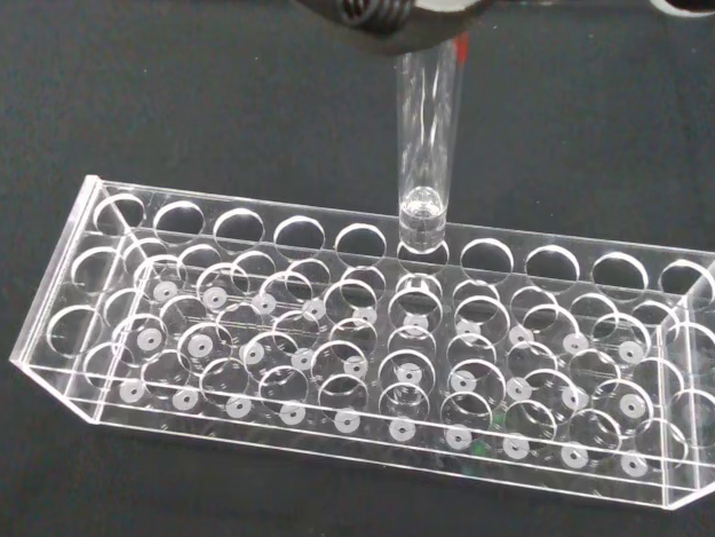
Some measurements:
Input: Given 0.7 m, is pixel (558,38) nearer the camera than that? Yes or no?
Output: Yes.
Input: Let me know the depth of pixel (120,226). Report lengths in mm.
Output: 289 mm.
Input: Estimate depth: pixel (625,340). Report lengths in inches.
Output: 12.3 in.
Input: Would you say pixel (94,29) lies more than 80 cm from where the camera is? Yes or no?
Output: No.
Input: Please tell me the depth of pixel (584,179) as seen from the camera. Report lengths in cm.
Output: 36.2 cm.
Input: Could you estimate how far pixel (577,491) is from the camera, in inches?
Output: 11.4 in.
